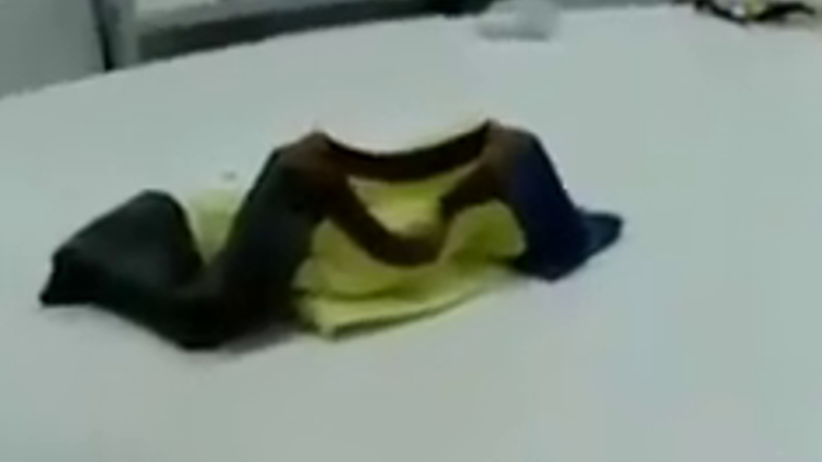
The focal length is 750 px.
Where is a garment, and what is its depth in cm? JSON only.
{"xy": [344, 239], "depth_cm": 38.2}
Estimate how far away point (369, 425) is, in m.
0.306
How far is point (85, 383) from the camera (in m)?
0.336
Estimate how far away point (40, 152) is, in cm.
68.2
